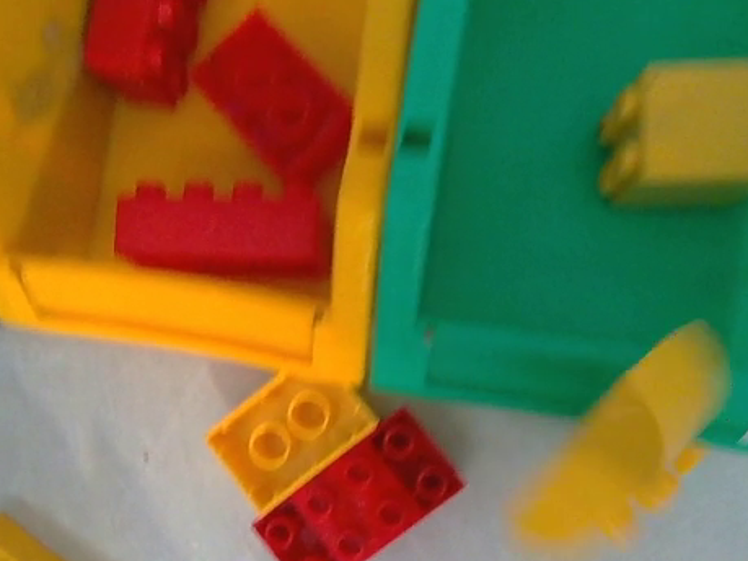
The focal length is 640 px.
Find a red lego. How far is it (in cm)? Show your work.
Position in the image: (279, 101)
Endpoints: (222, 44), (336, 161)
Size in pixels = √((336 - 222)² + (161 - 44)²) = 163 px
Actual size ≈ 5.3 cm
Depth = focal length × actual size / size in pixels = 640 × 5.3 / 163 = 20.8 cm
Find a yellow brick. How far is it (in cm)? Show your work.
Position in the image: (699, 132)
Endpoints: (697, 61), (697, 204)
Size in pixels = 204 - 61 = 143 px
Actual size ≈ 4.0 cm
Depth = focal length × actual size / size in pixels = 640 × 4.0 / 143 = 17.9 cm
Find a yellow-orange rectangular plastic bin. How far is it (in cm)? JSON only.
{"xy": [22, 150], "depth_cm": 19.1}
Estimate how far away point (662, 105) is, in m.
0.175
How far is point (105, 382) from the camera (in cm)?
23.6
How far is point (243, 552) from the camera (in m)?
0.227
